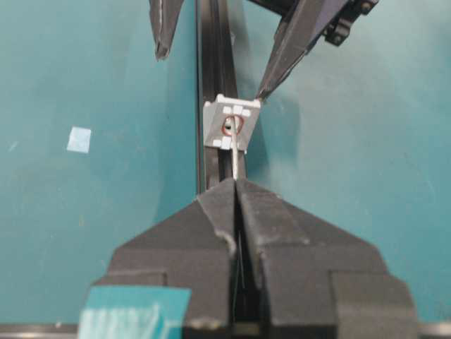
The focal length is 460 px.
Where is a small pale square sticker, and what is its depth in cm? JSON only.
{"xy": [79, 140], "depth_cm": 24.4}
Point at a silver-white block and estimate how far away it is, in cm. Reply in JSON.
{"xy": [232, 126], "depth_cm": 19.8}
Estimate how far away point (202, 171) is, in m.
0.206
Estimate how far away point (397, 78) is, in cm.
37.1
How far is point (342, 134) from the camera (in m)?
0.303
